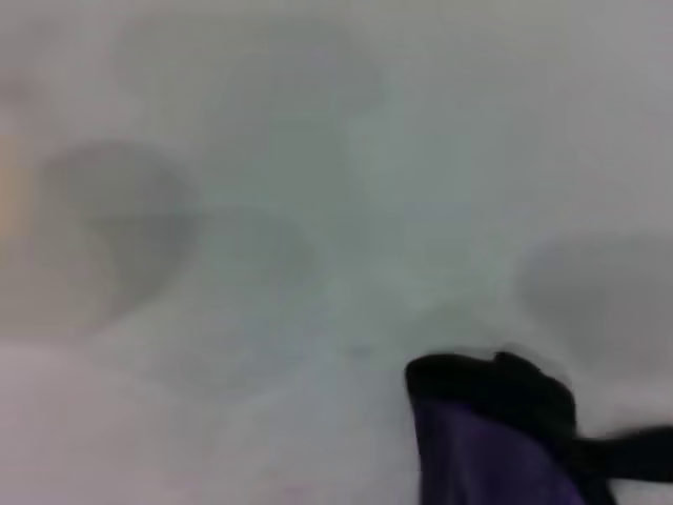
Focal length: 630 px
Say the depth of the point at 264,210. (Unit: centimetres) Return JSON. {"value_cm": 25.1}
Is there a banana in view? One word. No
In this image, is the spot at pixel 45,164 over 10 cm away from the camera? Return JSON. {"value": true}
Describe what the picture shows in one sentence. A blurry, pale grey surface with soft shadows, and a dark purple item with black edging and a black strap-like piece at the bottom right.
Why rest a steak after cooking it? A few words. To keep the juices in
Less than 14 cm between the lens and the spot at pixel 21,389? Return JSON. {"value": false}
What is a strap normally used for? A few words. Fastening or carrying things
